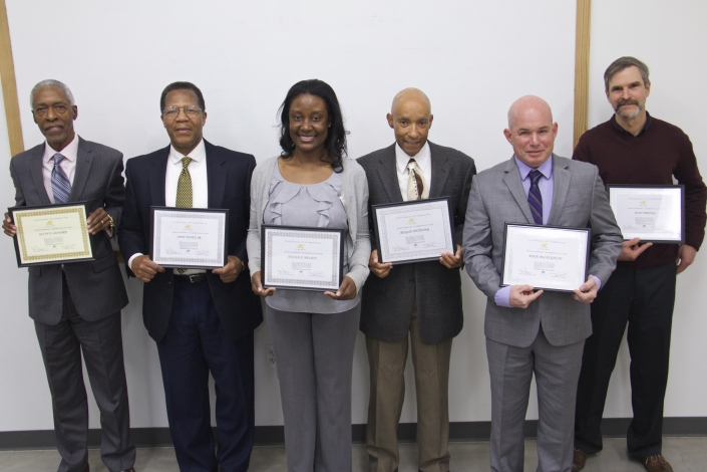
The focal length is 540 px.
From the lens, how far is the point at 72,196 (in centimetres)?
237

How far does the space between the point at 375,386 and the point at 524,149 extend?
1.22 meters

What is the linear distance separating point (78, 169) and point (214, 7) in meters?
1.03

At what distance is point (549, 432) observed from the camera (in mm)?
2117

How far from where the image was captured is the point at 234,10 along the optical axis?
8.76ft

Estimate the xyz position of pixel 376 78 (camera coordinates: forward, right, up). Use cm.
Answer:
(271, 12, 79)

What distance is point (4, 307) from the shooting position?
115 inches

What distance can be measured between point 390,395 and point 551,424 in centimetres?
69

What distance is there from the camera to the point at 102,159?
2436 millimetres

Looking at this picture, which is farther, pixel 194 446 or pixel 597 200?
pixel 194 446

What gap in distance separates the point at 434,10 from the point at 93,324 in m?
2.21

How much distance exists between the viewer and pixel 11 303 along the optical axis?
2.92 m

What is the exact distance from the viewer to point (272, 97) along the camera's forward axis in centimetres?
275

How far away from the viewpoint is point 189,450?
8.31ft

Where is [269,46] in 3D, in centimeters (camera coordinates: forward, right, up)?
(270, -42, 95)

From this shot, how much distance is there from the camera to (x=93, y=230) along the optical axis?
7.50 feet

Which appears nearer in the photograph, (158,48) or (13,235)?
(13,235)

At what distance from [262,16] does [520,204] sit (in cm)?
160

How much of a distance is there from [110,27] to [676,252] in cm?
293

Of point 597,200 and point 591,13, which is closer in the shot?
point 597,200

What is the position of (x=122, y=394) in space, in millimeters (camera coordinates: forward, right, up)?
(2590, -1110, -760)
